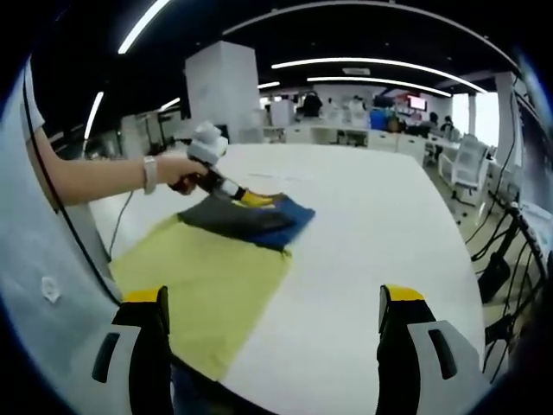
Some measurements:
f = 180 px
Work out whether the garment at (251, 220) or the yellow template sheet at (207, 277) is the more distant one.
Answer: garment
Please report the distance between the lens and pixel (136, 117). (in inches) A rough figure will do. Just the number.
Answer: 167
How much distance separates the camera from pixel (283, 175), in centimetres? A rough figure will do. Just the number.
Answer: 66
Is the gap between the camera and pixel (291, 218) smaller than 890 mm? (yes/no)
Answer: Yes.
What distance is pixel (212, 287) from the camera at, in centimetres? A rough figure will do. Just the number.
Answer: 26
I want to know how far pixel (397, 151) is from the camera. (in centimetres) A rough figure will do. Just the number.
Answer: 183
